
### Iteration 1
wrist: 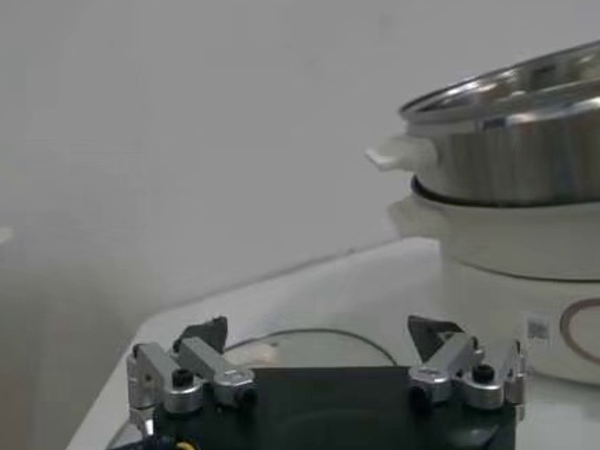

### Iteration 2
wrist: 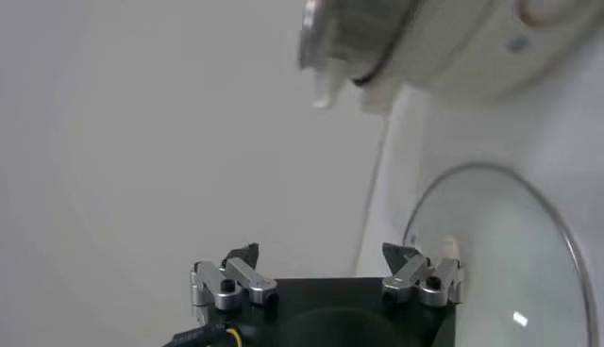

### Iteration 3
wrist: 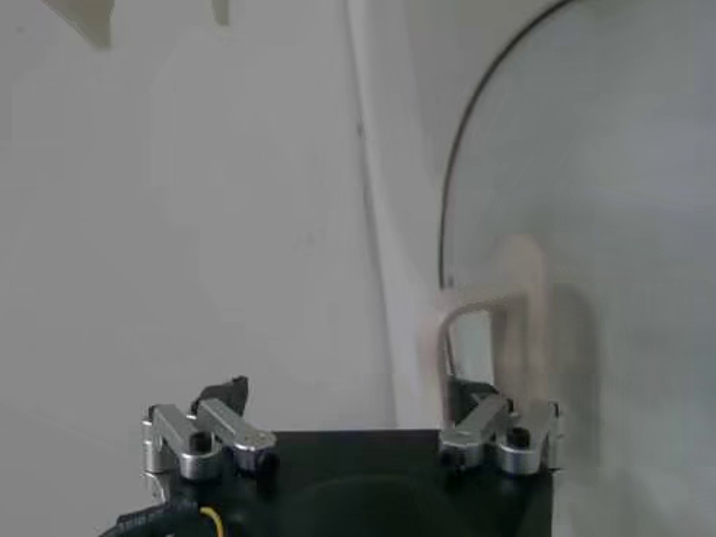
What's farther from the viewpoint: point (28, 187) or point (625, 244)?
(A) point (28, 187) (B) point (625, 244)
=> A
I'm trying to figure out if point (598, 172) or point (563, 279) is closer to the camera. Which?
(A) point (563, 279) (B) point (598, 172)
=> B
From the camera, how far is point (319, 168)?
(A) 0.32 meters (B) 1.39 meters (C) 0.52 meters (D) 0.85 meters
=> C
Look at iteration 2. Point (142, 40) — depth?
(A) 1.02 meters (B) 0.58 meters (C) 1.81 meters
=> B
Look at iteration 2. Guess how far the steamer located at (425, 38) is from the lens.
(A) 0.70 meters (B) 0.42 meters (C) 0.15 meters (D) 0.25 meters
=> D
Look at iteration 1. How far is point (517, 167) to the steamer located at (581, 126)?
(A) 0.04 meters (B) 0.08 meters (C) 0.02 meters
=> A
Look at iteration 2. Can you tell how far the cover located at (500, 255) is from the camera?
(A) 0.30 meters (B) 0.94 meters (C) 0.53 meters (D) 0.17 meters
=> A
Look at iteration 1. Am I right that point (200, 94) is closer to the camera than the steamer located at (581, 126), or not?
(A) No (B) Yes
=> A
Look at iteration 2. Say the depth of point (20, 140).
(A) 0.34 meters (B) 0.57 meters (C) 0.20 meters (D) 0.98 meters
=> B
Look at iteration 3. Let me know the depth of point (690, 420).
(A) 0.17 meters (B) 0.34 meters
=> A
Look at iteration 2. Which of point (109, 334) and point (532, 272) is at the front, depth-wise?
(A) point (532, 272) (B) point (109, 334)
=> A
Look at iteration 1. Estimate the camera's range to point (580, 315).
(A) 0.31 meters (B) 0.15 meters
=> A
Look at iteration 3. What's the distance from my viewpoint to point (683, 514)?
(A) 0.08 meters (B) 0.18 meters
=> B
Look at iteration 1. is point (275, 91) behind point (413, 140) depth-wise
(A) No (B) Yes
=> B
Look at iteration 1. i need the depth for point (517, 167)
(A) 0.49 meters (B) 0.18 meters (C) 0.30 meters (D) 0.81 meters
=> C
